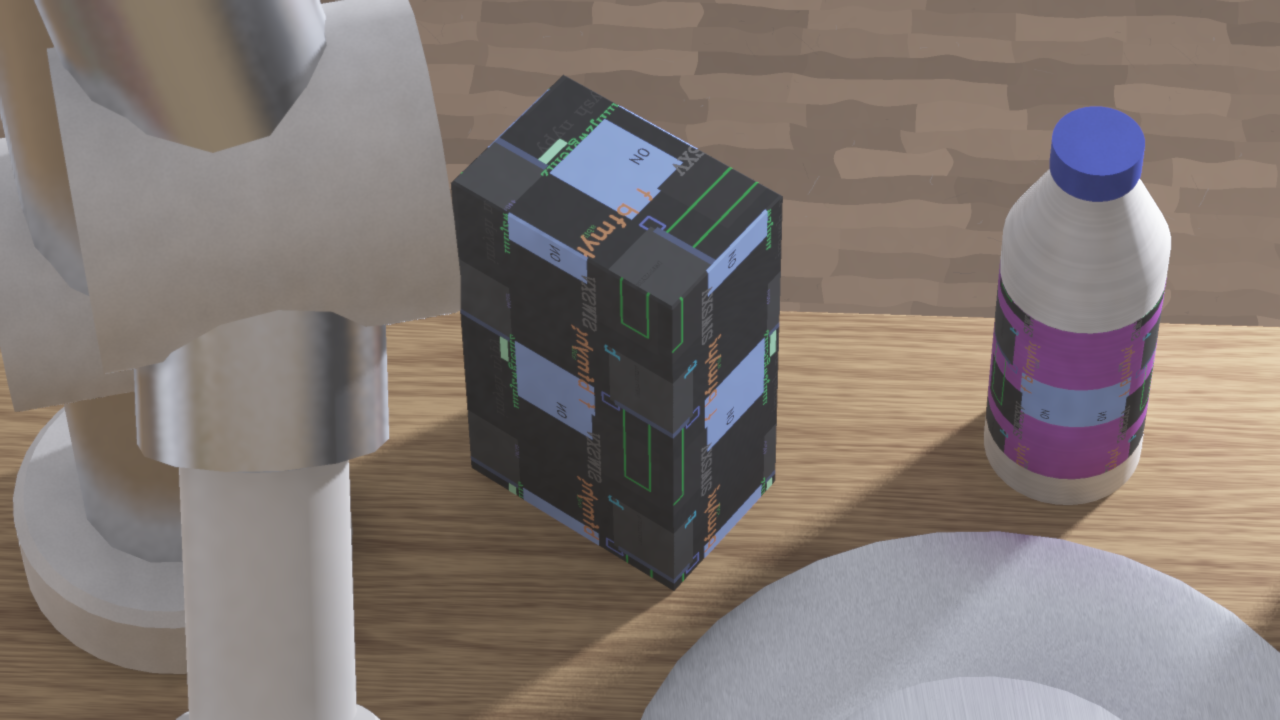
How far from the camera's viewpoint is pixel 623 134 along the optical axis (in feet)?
4.206

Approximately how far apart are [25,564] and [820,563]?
0.271 metres

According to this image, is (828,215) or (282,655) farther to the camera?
(828,215)

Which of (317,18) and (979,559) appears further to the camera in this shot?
(979,559)

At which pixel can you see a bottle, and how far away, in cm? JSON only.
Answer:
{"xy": [1077, 316], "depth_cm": 129.7}

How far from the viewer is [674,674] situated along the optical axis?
4.317 feet

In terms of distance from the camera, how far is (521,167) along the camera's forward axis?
127.4 cm

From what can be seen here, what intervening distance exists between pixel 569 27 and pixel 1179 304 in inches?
18.27

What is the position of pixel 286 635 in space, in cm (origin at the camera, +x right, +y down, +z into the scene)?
(-9.4, 7.3, 104.0)

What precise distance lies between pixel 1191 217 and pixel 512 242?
1.348 metres

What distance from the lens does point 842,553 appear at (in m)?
1.346

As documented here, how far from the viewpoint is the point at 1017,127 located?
8.555ft

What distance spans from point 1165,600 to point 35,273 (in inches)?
15.80

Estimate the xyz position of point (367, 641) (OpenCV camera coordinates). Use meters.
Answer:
(-0.093, 0.096, 1.344)

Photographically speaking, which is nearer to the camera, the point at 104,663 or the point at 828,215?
the point at 104,663

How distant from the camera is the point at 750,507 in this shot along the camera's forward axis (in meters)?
1.377

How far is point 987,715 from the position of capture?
1.318 metres

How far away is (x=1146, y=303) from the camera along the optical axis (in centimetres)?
130.3
